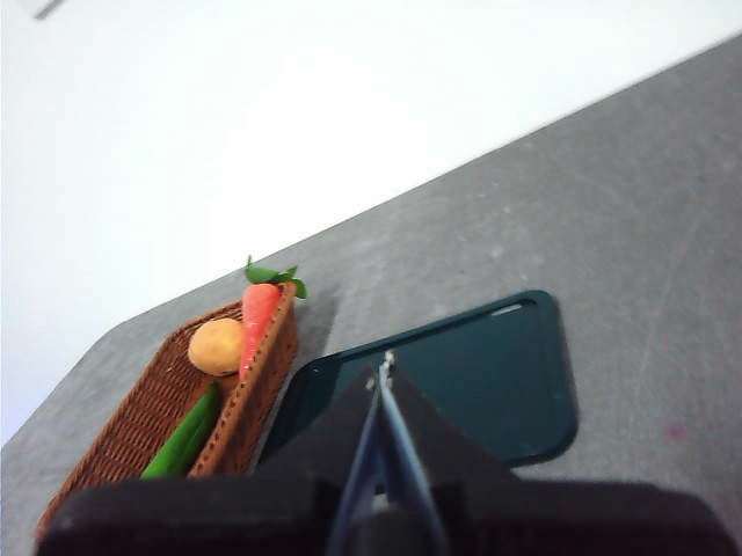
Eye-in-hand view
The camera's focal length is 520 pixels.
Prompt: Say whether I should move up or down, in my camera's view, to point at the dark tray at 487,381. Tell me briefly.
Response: Looks like down.

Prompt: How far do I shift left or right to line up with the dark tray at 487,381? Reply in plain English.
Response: 79 mm right to line up with the dark tray at 487,381.

